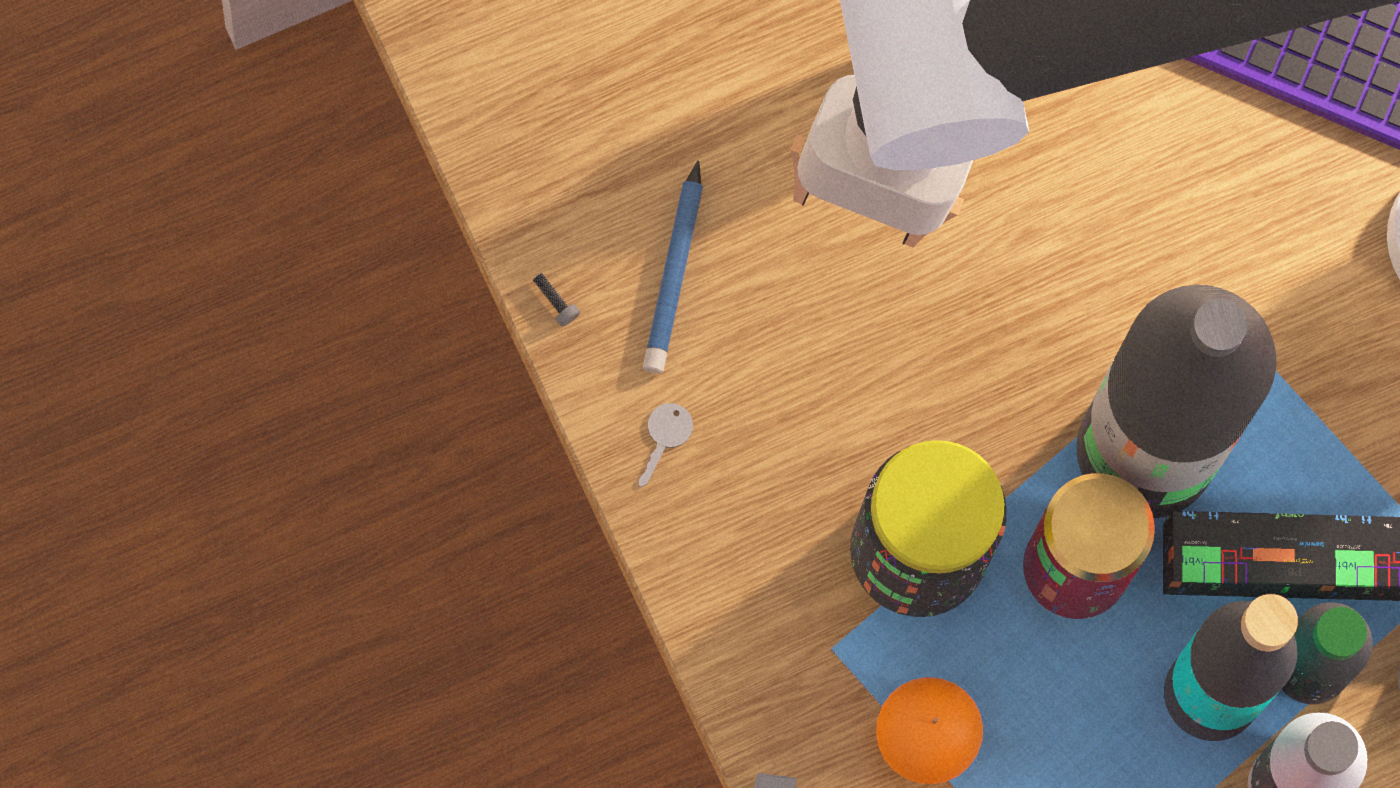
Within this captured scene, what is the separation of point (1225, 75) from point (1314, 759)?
0.483m

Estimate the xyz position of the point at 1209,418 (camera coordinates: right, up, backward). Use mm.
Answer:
(292, -14, -2921)

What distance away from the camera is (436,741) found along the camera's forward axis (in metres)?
3.914

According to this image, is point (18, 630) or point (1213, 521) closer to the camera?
point (1213, 521)

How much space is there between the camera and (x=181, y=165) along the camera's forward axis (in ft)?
13.164

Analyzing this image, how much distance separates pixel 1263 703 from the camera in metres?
3.014

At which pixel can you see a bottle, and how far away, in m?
(1232, 667), 2.966 m

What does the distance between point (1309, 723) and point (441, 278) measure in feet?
3.847

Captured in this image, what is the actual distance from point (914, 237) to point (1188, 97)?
1.345 ft

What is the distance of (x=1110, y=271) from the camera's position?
3.193 meters

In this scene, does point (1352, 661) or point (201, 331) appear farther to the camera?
point (201, 331)

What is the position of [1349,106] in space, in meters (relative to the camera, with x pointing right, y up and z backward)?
(0.409, 0.181, -3.212)

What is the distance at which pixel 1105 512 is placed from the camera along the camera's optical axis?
302.9cm

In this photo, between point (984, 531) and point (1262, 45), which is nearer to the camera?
point (984, 531)

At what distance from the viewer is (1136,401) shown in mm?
2940

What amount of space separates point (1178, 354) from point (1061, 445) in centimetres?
27.9

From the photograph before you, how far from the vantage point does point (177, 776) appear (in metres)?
3.897

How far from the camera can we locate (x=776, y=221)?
3190mm

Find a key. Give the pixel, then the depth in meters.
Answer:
(666,433), 3.151 meters
